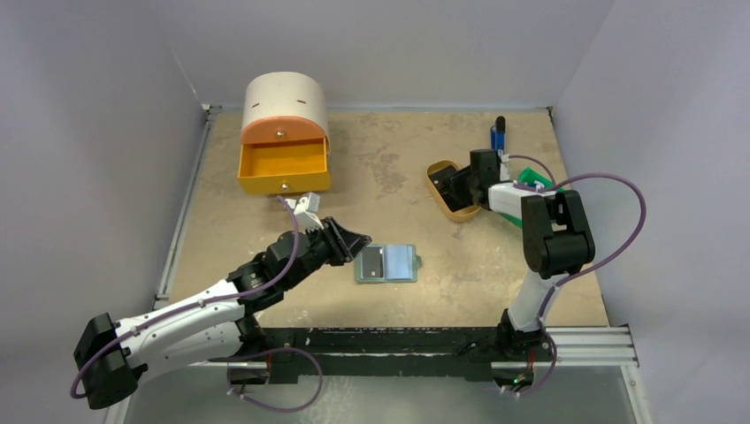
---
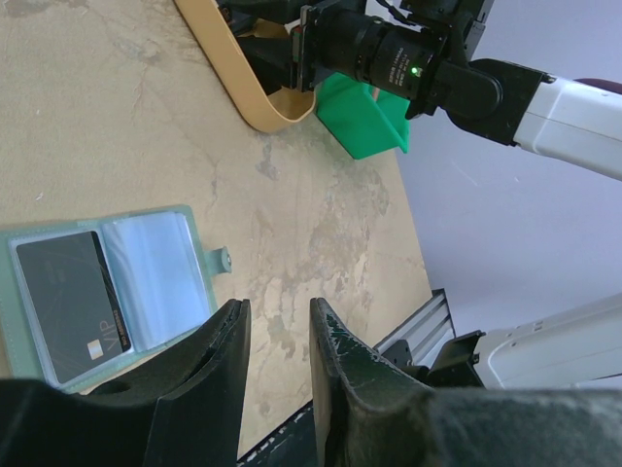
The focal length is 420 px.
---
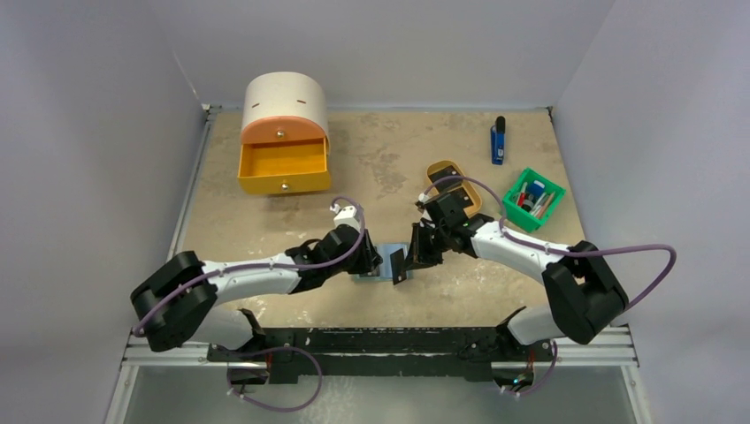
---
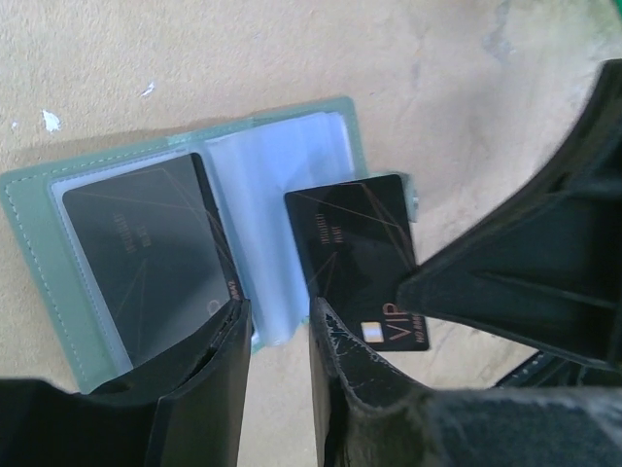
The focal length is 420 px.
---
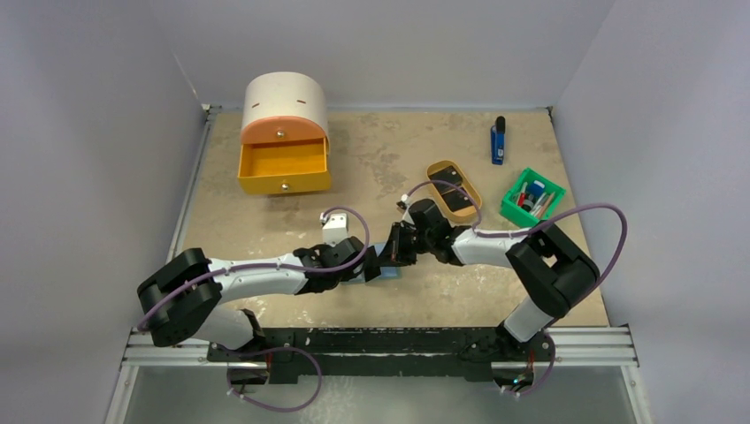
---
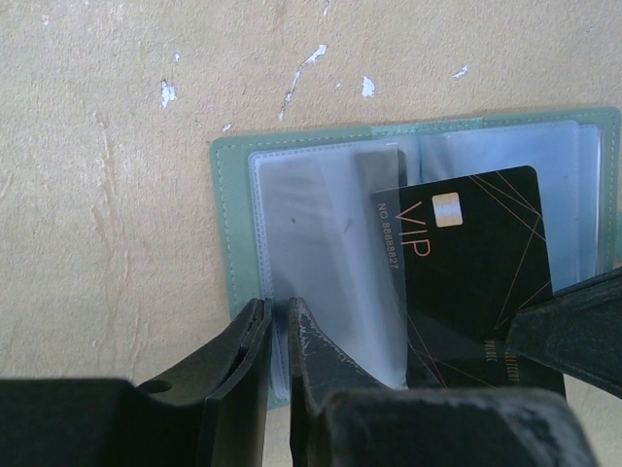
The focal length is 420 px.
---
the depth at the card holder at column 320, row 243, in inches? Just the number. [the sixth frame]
6.0
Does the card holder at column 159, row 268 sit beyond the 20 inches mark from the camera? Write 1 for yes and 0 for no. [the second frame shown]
0
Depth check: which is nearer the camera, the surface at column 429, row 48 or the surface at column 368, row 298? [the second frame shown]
surface at column 429, row 48
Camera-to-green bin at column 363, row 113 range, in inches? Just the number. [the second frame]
20.9
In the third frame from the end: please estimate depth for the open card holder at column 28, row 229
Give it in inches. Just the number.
5.5
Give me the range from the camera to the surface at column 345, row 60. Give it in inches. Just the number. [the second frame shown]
15.0
